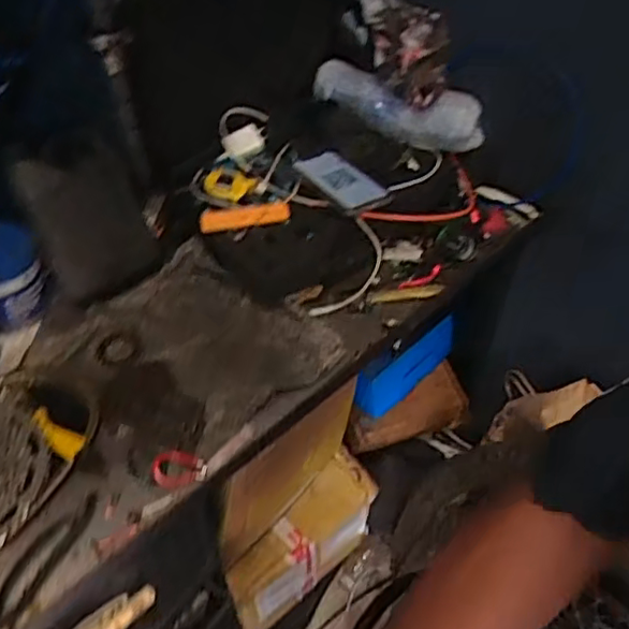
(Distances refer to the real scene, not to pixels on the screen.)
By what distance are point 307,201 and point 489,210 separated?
25.7cm

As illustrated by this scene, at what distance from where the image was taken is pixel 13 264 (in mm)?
781

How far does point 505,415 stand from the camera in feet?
3.71

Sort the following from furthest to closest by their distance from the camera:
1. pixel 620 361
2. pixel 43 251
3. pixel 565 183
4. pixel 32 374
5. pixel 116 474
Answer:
pixel 620 361
pixel 565 183
pixel 43 251
pixel 32 374
pixel 116 474

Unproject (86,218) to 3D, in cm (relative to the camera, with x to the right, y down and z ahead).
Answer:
(-27.4, -11.6, 79.3)

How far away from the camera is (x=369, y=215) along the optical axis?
0.83m

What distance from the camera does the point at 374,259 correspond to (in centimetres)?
83.6

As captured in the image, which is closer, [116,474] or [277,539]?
[116,474]

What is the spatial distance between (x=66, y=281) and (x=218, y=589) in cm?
43.5

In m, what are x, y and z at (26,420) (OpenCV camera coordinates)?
(-0.298, 0.109, 0.682)

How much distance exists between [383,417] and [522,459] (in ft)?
0.81

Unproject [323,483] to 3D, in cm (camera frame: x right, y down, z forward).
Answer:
(1.5, 27.8, 108.4)

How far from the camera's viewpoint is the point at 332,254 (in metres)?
0.80

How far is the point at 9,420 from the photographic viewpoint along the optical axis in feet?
2.22

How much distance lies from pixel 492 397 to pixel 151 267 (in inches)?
30.06

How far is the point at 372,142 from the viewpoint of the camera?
0.93m

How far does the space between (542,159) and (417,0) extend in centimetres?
27.5

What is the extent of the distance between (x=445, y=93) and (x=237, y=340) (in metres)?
0.43

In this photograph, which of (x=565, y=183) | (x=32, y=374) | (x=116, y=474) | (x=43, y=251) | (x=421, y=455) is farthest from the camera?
(x=421, y=455)

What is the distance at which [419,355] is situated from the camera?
3.728 ft

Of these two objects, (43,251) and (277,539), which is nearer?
(43,251)

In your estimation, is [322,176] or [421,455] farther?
[421,455]

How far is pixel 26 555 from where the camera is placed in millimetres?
599
